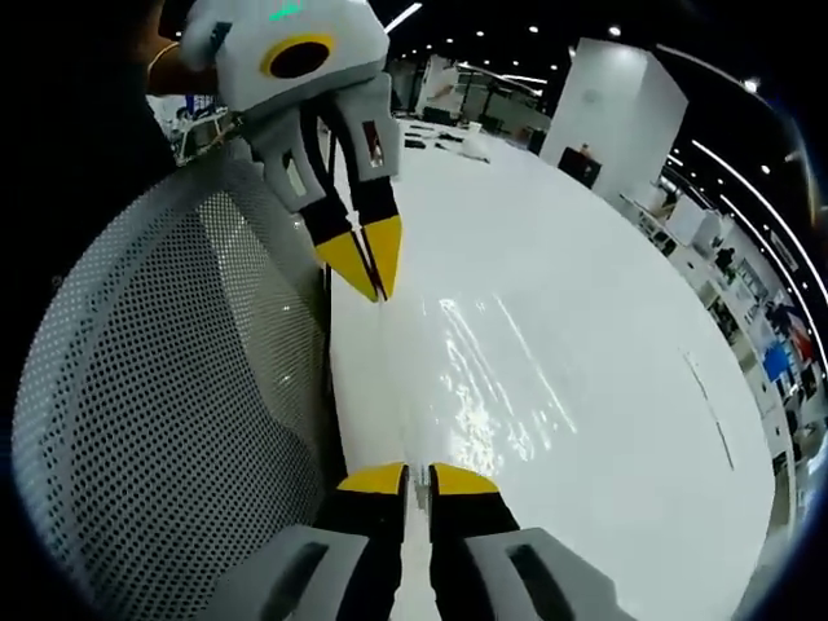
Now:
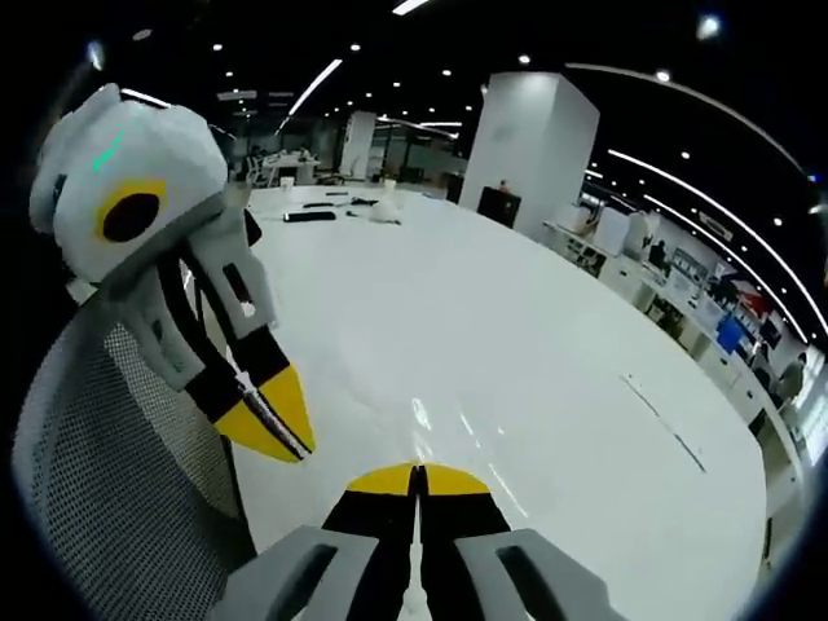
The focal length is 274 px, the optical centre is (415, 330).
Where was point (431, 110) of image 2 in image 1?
[515, 63]
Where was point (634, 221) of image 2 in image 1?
[708, 218]
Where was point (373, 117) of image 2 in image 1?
[453, 62]
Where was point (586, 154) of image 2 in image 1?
[670, 139]
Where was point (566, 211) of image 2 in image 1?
[644, 188]
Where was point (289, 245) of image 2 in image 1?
hidden
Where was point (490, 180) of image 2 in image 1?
[573, 141]
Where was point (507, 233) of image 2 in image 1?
[587, 193]
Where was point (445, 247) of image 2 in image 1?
[532, 191]
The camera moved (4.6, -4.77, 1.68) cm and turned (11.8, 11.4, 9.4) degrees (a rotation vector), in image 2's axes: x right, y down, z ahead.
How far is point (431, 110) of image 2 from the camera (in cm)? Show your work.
Match in image 1: (515, 63)
Lens distortion: too large to triangulate
Depth ≈ 411.4 cm
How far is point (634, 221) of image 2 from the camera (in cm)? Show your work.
Match in image 1: (708, 218)
Lens distortion: too large to triangulate
Depth ≈ 251.3 cm
